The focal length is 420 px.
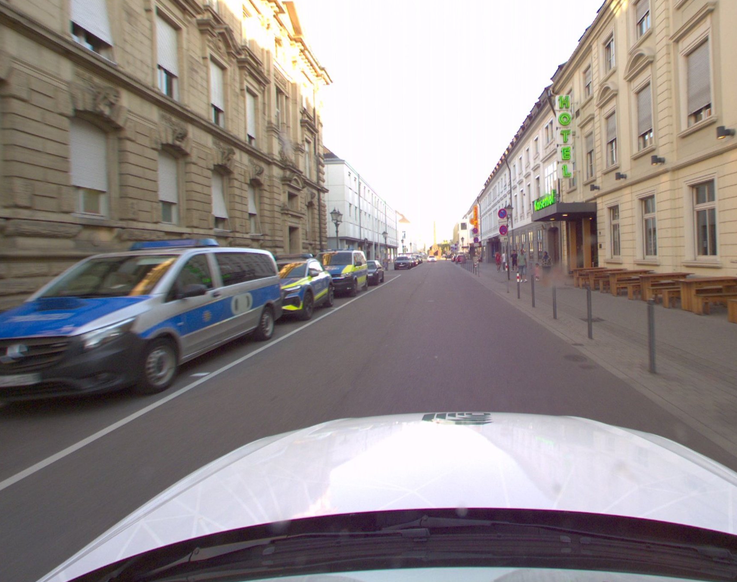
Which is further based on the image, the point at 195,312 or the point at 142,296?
the point at 195,312

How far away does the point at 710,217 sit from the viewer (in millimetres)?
10445

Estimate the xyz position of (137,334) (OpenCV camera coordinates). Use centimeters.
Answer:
(-266, 48, 572)

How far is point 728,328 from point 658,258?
6.61 meters

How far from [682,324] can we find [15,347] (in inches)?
403

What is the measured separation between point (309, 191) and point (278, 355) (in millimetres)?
27589

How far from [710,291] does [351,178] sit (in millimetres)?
41432

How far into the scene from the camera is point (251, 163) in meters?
23.6

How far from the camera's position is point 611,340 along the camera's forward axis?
6.81 meters

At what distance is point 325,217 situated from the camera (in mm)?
36825

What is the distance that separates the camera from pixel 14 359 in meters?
5.44

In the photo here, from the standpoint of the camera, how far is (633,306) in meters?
10.2

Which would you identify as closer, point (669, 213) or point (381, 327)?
point (381, 327)

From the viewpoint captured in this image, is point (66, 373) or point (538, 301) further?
point (538, 301)

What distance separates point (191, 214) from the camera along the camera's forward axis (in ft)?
60.1

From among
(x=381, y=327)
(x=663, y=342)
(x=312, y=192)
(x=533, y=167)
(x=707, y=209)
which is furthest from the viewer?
(x=312, y=192)

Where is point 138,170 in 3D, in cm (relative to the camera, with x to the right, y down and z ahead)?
(-738, -401, 1539)

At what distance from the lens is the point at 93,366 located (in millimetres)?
5351

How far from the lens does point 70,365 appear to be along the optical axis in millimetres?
5348

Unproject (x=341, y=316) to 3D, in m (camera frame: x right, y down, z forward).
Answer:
(-0.60, 0.65, 11.67)

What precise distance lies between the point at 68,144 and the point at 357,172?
1554 inches

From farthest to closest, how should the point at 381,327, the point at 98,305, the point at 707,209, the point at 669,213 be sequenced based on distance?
the point at 669,213 > the point at 707,209 > the point at 381,327 > the point at 98,305

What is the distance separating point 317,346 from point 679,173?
1173 cm
